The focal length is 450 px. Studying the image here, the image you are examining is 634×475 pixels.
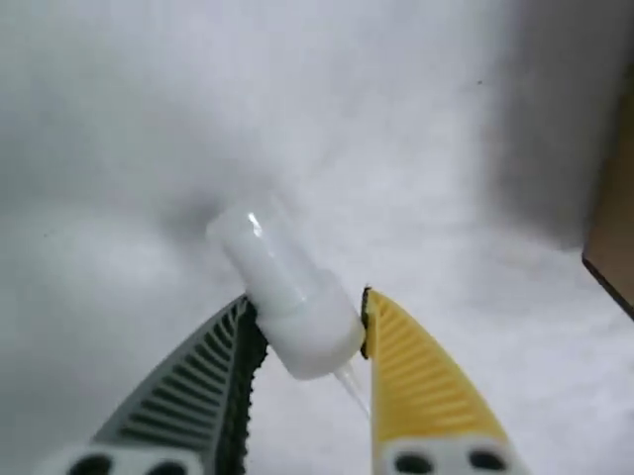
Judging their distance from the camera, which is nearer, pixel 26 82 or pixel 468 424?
pixel 468 424

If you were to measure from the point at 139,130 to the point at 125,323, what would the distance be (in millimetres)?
69

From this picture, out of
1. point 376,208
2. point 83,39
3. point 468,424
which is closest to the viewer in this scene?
point 468,424

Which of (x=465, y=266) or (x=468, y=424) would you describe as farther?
(x=465, y=266)

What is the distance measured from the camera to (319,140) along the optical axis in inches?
4.82

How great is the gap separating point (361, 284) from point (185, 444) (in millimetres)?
82

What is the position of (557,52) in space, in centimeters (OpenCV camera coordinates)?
(6.1, -4.8, 11.5)

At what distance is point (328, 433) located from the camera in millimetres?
190

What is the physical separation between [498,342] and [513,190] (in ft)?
0.208

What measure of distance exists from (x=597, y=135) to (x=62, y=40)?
5.59 inches

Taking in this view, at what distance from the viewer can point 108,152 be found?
12.1cm

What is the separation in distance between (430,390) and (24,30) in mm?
123

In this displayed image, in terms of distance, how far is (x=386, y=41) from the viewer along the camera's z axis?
0.111 meters

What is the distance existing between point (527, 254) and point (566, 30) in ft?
0.221

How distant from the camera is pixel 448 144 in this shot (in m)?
0.125

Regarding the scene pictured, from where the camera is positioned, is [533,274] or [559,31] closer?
[559,31]

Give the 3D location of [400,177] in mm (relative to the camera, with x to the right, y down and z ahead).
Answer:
(24, -18, 130)

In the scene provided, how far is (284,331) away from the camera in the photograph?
11.1cm

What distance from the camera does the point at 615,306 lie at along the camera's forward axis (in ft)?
0.527

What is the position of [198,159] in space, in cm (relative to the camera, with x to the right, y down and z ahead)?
(-3.3, -2.2, 12.3)

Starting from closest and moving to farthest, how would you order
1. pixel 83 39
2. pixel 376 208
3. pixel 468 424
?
pixel 468 424 < pixel 83 39 < pixel 376 208

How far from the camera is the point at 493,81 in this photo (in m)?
0.117

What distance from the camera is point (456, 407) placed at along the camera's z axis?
0.285ft
